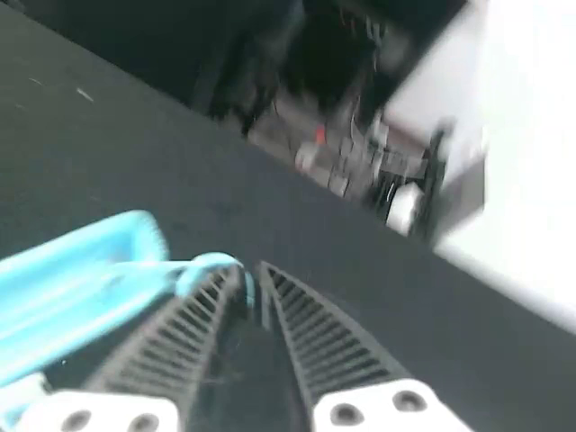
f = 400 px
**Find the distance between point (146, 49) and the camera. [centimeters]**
58 centimeters

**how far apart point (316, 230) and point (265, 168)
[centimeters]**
8 centimeters

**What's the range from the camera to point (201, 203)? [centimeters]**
37 centimeters

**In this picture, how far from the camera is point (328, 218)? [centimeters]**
41 centimeters

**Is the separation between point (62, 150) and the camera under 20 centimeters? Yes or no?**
No

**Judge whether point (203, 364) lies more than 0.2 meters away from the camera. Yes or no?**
No

